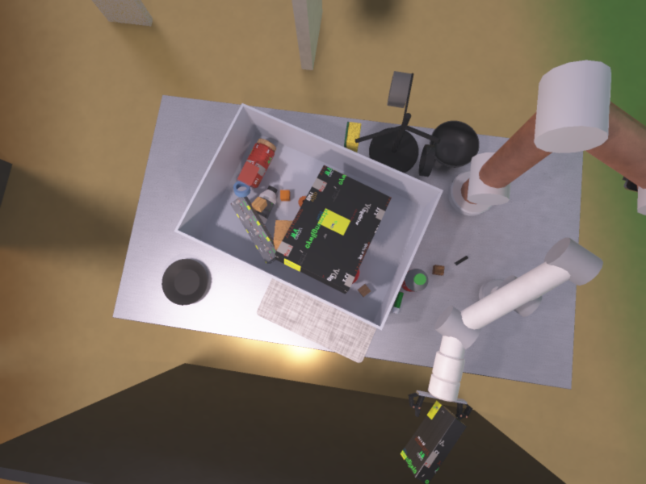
The segment joining the block at pixel (248, 173) and the sponge at pixel (352, 135) has a length of 30.4 cm.
From the camera, the spot at pixel (298, 189) is more distant than the sponge at pixel (352, 135) by 16.9 cm.
The plate at pixel (184, 281) lies at roughly 113.6 cm from the camera.
The estimated depth of the block at pixel (248, 173) from the camera is 103.4 cm.
In camera coordinates, the spot at pixel (329, 41) has a depth of 202.6 cm.
Between the spot at pixel (278, 163) and the spot at pixel (350, 196), the greater distance from the camera belongs to the spot at pixel (278, 163).
Of the spot at pixel (402, 160) and the bottle at pixel (415, 281), the lower depth value goes to the bottle at pixel (415, 281).
Of the spot at pixel (329, 79) and the spot at pixel (371, 173), the more remote from the camera is the spot at pixel (329, 79).
